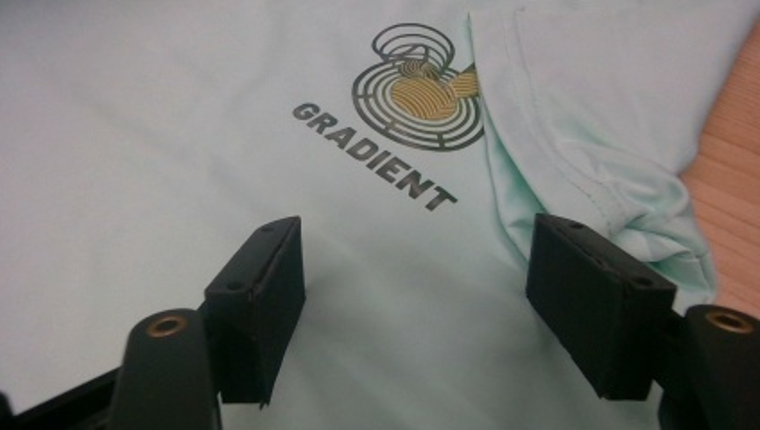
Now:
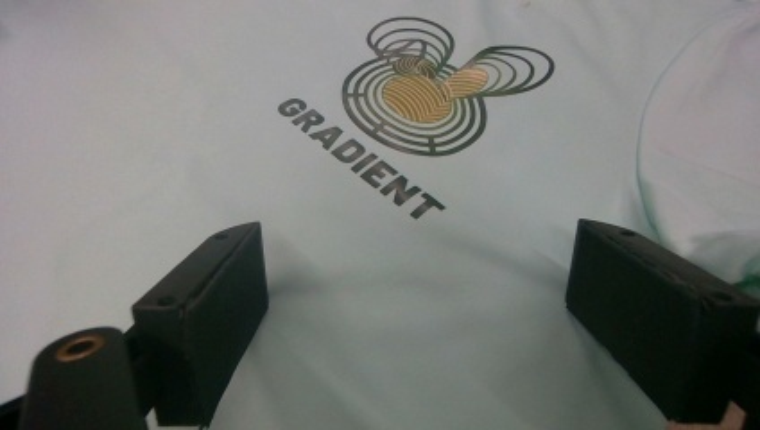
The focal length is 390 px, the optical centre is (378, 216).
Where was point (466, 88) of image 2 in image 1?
moved
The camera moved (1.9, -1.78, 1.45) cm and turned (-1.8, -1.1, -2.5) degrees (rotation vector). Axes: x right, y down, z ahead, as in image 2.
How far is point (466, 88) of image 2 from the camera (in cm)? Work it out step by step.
Same point in image 1: it moved, so can't triangulate
Estimated depth: about 16.8 cm
